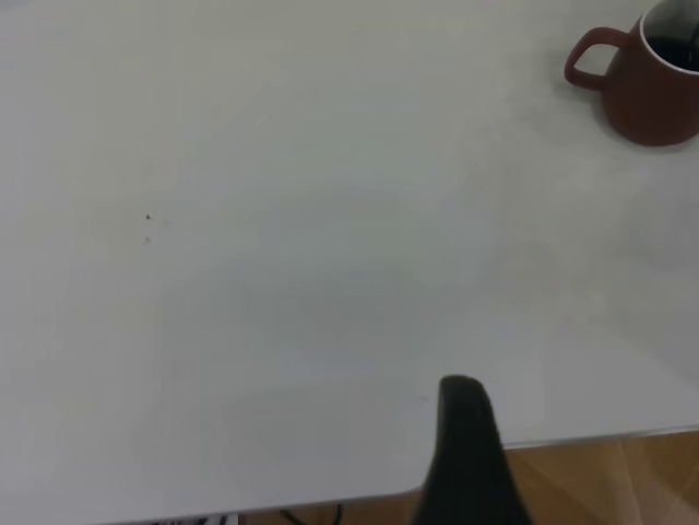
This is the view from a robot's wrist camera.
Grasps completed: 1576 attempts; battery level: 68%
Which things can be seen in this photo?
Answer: A dark red mug, a white tabletop, a dark blurry gripper finger, a wooden surface below and a bit of dark cable.
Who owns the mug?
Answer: Can't tell from the photo
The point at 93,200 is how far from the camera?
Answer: It's about 0.556 m away.
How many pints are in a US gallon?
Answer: 8 pints
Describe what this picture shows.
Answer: A mostly bare white table is seen from above, with a dark red mug in the top right corner and a blurry dark gripper finger at the bottom edge.
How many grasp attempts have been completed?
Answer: 1576 attempts have been completed.
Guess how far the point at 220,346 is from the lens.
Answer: 0.497 m, roughly.
